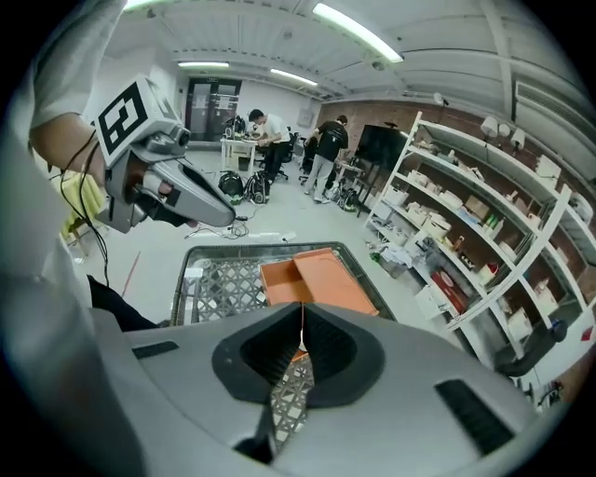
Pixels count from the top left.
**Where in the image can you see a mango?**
I can't tell, because I don't see any mango.

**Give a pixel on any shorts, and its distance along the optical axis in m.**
This photo doesn't show any shorts.

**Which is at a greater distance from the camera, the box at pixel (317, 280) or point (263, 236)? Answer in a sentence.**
Point (263, 236) is farther.

